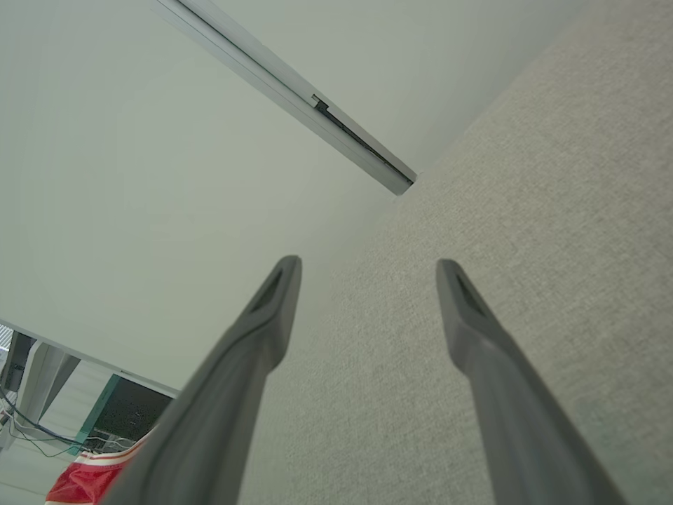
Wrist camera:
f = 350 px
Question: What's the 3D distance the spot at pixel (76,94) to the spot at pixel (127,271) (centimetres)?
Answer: approximately 41.8 centimetres

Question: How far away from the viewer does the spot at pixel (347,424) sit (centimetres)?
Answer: approximately 25.2 centimetres

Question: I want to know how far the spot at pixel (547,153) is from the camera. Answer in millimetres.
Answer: approximately 226 millimetres

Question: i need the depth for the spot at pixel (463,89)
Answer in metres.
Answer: approximately 0.596 metres

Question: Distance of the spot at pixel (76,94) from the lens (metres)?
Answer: approximately 0.660 metres

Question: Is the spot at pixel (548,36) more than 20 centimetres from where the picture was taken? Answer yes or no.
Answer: yes

